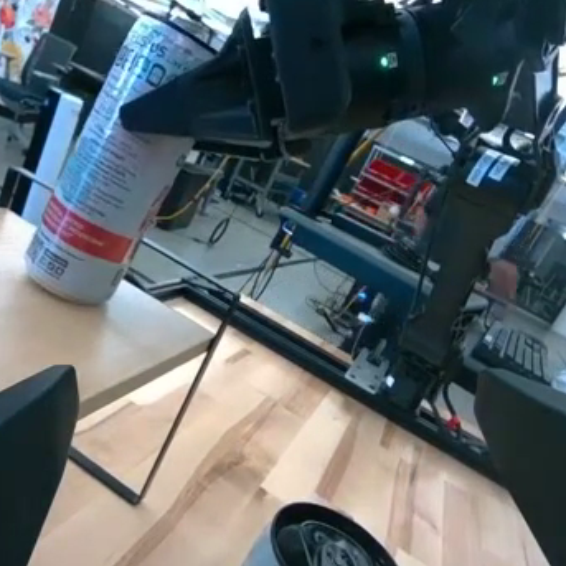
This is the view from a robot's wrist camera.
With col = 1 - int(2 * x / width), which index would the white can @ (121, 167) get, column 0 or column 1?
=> Column 1
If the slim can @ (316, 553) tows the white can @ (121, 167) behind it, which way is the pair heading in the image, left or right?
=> Right
